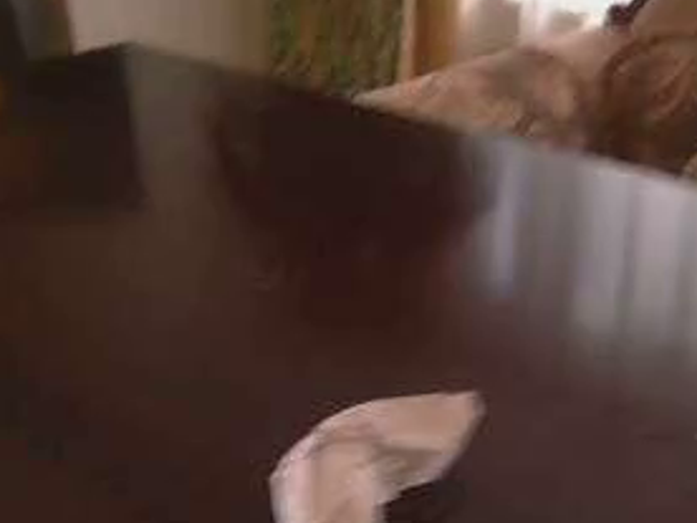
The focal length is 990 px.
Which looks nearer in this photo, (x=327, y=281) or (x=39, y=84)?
(x=327, y=281)

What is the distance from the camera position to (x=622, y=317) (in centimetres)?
41.4

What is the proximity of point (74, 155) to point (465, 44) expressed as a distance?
236.0 centimetres

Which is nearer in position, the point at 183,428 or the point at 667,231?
the point at 183,428

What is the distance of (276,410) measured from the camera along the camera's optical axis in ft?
1.20

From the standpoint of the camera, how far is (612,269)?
458 mm

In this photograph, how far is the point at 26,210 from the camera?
1.763ft

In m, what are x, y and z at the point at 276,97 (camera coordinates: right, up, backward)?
(-0.047, 0.112, -0.709)

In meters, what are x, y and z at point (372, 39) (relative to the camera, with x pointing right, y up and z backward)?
(0.059, 0.474, -2.180)

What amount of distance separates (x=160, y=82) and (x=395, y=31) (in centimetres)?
149.8

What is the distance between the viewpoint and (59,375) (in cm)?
39.2

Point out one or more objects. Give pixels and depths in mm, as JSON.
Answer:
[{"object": "crumpled white paper scrap", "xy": [367, 468], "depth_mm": 304}]

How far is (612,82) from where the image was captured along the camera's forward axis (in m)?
1.61

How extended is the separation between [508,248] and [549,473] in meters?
0.18

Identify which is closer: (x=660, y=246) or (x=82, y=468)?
(x=82, y=468)

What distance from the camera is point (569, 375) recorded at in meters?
0.38

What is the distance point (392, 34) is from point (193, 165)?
1.66 meters

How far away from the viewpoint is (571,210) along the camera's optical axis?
519 millimetres
